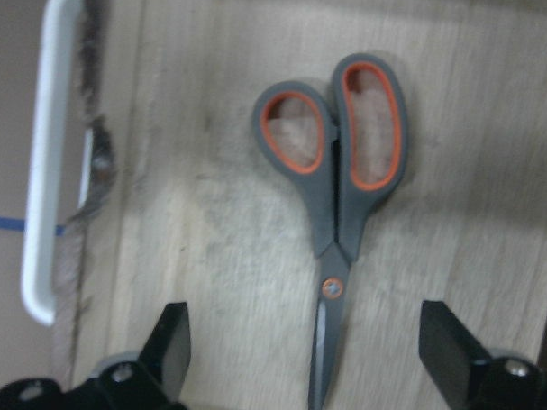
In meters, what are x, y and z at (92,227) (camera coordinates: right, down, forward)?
(-0.074, 0.009, 0.174)

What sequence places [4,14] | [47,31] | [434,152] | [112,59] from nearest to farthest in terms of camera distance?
[112,59]
[47,31]
[434,152]
[4,14]

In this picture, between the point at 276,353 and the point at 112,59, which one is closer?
the point at 112,59

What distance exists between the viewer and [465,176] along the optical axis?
0.221 m

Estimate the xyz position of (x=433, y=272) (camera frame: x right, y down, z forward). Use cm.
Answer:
(8.7, 3.7, 22.8)

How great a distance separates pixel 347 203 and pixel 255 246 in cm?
5.5

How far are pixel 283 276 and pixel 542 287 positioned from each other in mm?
140

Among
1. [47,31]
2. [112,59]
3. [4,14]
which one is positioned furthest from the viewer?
[4,14]

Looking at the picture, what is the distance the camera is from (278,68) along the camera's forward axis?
21.9 cm

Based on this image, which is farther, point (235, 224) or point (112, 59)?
point (235, 224)

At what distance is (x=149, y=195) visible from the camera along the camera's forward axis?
8.23 inches

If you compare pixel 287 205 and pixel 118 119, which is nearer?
pixel 118 119

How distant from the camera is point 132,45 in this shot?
17.8cm

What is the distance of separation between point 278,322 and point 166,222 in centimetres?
8.3

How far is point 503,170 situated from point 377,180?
66mm

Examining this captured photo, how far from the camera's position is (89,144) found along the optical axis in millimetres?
174

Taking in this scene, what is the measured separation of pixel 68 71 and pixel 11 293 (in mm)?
230

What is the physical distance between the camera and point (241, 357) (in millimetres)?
238

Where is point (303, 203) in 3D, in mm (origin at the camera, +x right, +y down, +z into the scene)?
(16, -1, 227)

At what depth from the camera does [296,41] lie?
217 mm

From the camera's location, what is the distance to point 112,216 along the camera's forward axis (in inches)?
7.32

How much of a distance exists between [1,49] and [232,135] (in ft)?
0.743

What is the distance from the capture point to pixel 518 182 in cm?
22.0
